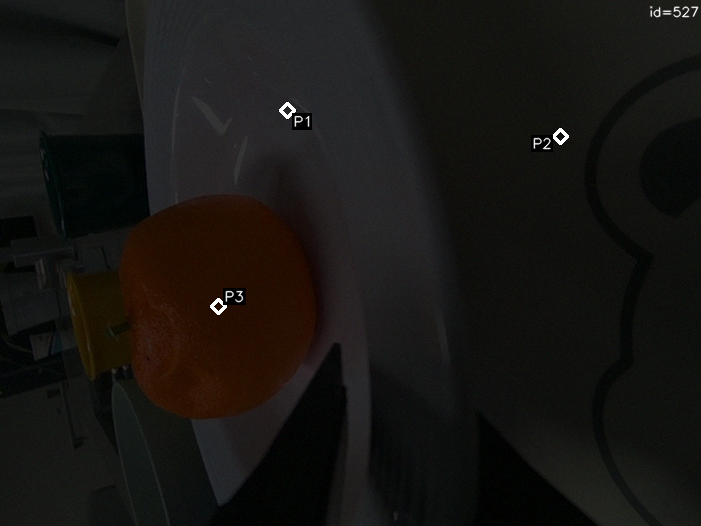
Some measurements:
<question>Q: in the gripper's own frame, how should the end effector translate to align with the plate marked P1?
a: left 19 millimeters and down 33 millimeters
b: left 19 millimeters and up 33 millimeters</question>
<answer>b</answer>
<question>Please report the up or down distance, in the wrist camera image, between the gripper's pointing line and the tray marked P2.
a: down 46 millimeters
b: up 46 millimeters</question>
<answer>b</answer>
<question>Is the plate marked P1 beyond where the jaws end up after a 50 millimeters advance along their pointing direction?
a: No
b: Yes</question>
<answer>b</answer>
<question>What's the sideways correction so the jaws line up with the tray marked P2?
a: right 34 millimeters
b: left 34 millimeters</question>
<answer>a</answer>
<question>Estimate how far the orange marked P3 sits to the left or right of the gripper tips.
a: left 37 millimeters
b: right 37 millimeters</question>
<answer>a</answer>
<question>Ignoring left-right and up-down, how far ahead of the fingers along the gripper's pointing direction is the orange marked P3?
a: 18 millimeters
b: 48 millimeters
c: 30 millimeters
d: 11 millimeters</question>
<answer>c</answer>
